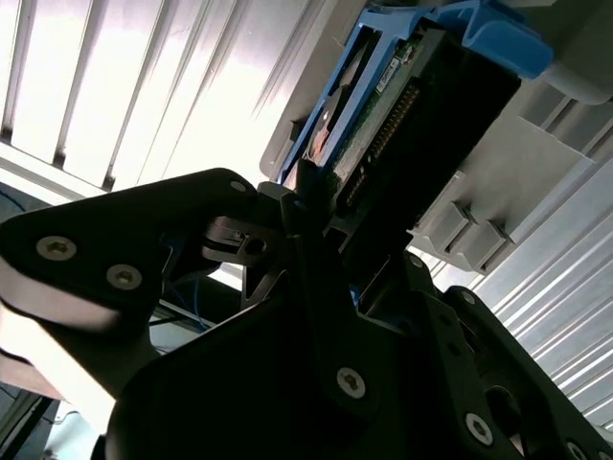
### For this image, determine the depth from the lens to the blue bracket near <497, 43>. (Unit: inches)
3.4 in.

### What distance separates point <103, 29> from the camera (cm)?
It's about 24.5 cm away.

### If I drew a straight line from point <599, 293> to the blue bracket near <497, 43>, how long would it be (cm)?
Roughly 35.6 cm in a straight line.

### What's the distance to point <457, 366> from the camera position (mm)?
Roughly 79 mm from the viewpoint.

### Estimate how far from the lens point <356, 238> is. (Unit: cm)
11.8 cm, roughly.

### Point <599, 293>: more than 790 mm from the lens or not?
No

